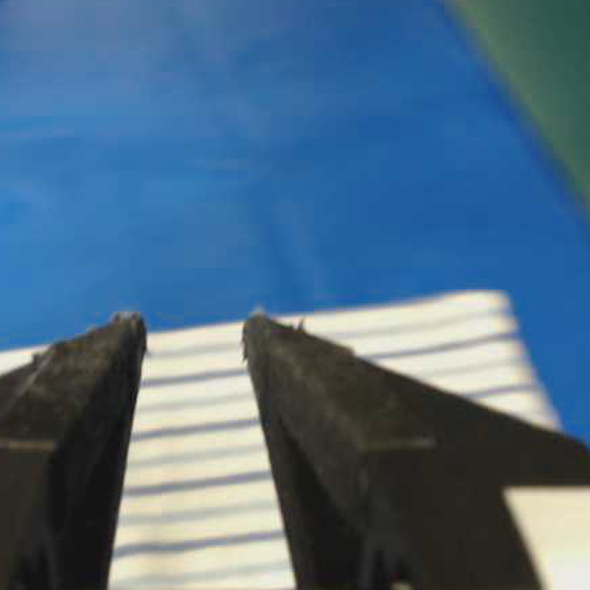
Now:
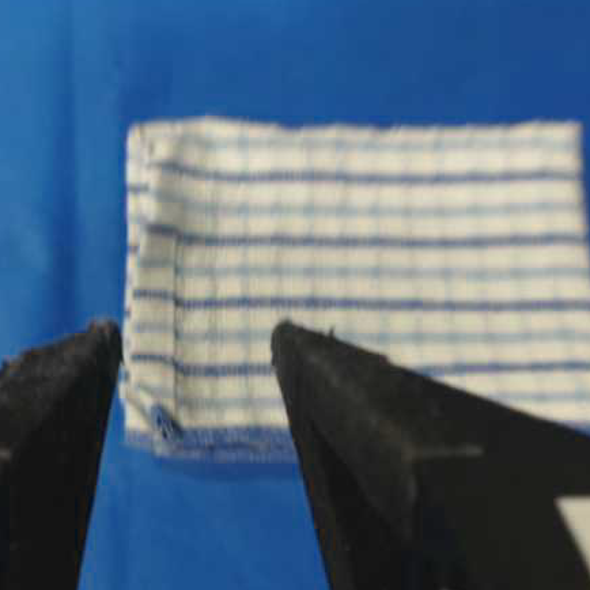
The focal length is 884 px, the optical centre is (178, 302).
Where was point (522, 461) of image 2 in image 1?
on the gripper
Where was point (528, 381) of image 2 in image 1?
[176, 554]
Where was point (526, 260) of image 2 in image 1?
[167, 443]
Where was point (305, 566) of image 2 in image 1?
out of view
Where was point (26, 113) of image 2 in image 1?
out of view
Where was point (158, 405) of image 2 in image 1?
out of view
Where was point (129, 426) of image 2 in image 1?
out of view
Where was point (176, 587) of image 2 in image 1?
out of view
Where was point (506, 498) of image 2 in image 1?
on the gripper
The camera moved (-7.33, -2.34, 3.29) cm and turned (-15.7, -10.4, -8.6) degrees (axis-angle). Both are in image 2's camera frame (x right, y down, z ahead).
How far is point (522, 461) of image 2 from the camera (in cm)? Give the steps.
Same point in image 1: it moves with the camera, so can't triangulate
Estimated depth ≈ 8.5 cm
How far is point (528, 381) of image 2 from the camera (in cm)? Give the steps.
Same point in image 1: (176, 554)
Lens distortion: small
With the camera's turn undone = (176, 554) rotated by (15.7, 10.4, 8.6) degrees = (316, 316)
Disparity in x = 316 − 528 = -212 px
Pixels from centre = 316 − 178 = 138 px
Depth = (focal length × move right − pixels from centre × move ahead) ÷ disparity = (884 × (-7.33) − 138 × 3.29) ÷ (-212) = (-6479.72 − 454.02) ÷ (-212) = -6933.74 ÷ (-212) = 32.7 cm
